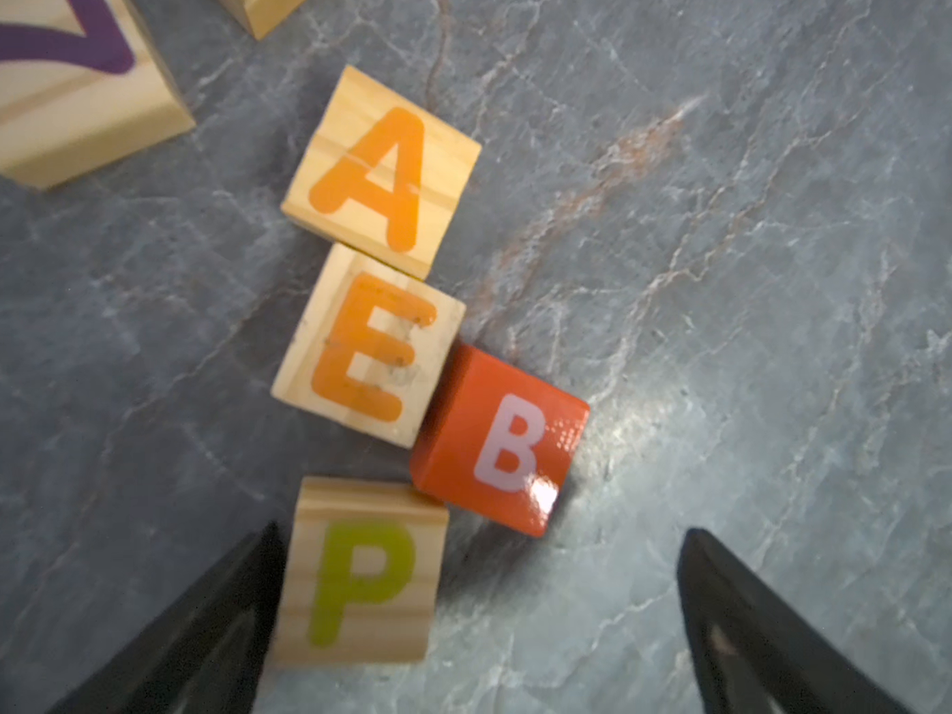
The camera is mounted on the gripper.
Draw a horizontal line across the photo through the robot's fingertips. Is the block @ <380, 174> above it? Yes.
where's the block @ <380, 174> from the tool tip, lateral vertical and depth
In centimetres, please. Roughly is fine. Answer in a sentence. The arm brings its fingertips to the block @ <380, 174> by translating the gripper 2 cm to the left, 7 cm up and 3 cm forward.
